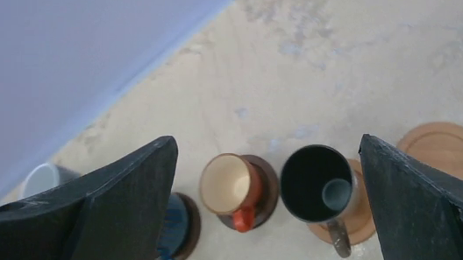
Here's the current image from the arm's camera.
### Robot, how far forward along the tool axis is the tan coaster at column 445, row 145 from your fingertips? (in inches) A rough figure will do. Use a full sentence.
Looking down the gripper's axis, the fingertips are behind the tan coaster at column 445, row 145 by 4 in.

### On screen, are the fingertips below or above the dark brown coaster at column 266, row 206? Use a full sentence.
The fingertips appear above the dark brown coaster at column 266, row 206 in the camera image.

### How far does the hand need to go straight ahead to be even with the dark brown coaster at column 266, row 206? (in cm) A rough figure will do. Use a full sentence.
Depth-wise, along the approach, the dark brown coaster at column 266, row 206 lies in front of the fingers by 8 cm.

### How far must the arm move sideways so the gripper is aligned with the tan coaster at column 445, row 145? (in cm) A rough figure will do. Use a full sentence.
The left-right offset of the tan coaster at column 445, row 145 with respect to the end effector is 18 cm to the right.

